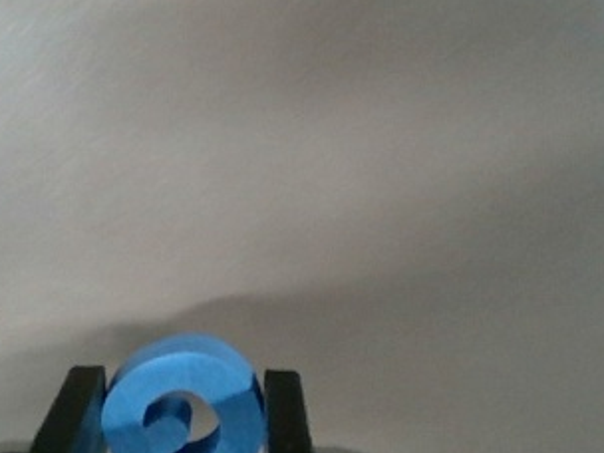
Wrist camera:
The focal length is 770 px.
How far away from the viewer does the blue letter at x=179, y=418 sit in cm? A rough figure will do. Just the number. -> 16
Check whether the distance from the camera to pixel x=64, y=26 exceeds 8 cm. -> Yes
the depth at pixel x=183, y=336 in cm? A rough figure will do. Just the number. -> 16
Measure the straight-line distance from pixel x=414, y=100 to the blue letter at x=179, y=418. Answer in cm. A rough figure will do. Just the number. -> 8
